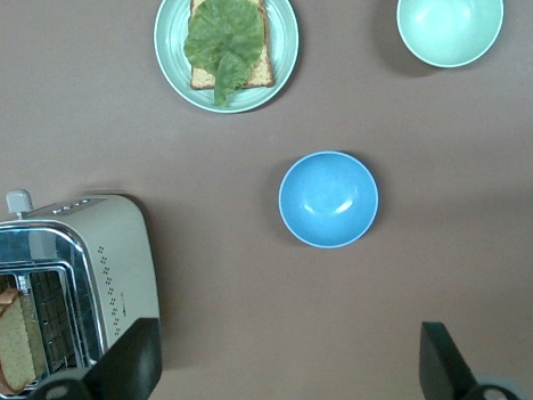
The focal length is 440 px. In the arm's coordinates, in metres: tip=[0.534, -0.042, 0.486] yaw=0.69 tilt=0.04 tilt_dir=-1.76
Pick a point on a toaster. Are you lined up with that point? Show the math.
Toaster: at (76, 256)
Where the gripper would land: (323, 184)
Gap right in the picture: about -0.277 m
Gap up in the picture: about -0.059 m
Picture right, in the arm's axes = (cos(yaw), sin(yaw)) = (cos(0.69), sin(0.69)) = (0.771, 0.637)
Picture up, in the arm's axes = (-sin(yaw), cos(yaw)) = (-0.637, 0.771)
Move = gap right * picture right + gap up * picture up = -0.277 * (0.771, 0.637) + (-0.059) * (-0.637, 0.771) = (-0.176, -0.222) m
Target = tip + move = (0.534, -0.042) + (-0.176, -0.222) = (0.358, -0.264) m
Length of the move = sqrt((-0.176)^2 + (-0.222)^2) = 0.283 m
Lined up (within 0.02 m)? 0.283 >= 0.02, so no
